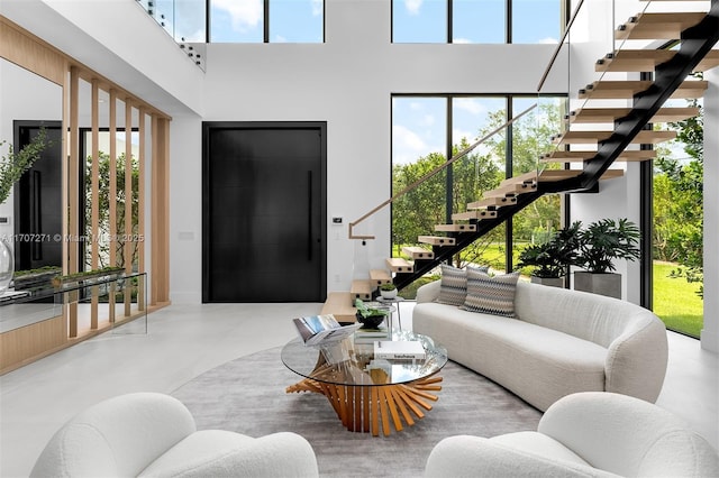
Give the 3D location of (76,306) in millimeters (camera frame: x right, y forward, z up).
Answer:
(-3014, 4488, -725)

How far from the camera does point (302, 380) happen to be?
308cm

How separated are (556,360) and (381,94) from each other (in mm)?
5084

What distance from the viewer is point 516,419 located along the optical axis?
2.64 meters

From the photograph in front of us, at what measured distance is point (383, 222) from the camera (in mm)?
6363

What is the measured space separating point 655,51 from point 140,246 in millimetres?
6406

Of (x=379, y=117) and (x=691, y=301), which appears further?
(x=379, y=117)

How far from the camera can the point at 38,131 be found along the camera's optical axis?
13.2ft

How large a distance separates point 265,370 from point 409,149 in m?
4.38

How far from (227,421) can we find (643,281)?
18.1 ft

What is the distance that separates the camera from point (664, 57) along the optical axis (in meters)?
3.94

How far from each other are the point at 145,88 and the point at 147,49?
531mm

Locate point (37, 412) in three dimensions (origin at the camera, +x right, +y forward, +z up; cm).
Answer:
(-212, 278, -114)

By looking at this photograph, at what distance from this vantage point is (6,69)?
143 inches

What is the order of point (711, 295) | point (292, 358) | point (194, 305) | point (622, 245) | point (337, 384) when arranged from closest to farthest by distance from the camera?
point (337, 384) → point (292, 358) → point (711, 295) → point (622, 245) → point (194, 305)

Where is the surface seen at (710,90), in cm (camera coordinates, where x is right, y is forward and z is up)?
(353, 423, 150)

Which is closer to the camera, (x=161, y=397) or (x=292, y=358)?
(x=161, y=397)

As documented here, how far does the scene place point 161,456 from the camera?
4.86ft

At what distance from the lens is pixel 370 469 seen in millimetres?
2064

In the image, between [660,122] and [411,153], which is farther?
[411,153]

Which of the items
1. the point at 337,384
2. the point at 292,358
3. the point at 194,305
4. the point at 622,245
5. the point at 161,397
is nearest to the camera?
the point at 161,397

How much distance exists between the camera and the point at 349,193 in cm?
661

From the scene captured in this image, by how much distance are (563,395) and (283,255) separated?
15.8ft
